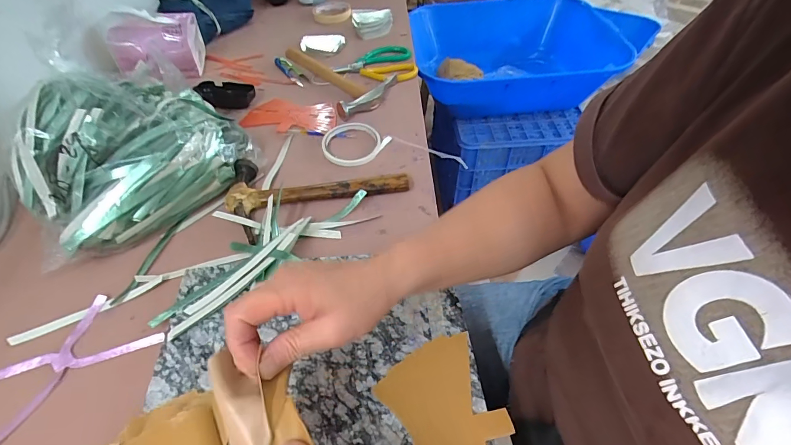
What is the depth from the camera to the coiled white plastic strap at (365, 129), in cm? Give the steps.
Edges: (321, 141), (390, 141)
Physical size across the line of sight ~ 10.6 cm
Apparent size = 390 - 321 = 69 px
Focal length ~ 380 px
Distance = focal length * physical size / apparent size = 380 * 10.6 / 69 = 58.4 cm
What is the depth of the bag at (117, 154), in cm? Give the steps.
Edges: (19, 199), (208, 103)
Physical size across the line of sight ~ 26.9 cm
Apparent size = sqrt((208 - 19)**2 + (199 - 103)**2) = 212 px
Distance = focal length * physical size / apparent size = 380 * 26.9 / 212 = 48.2 cm
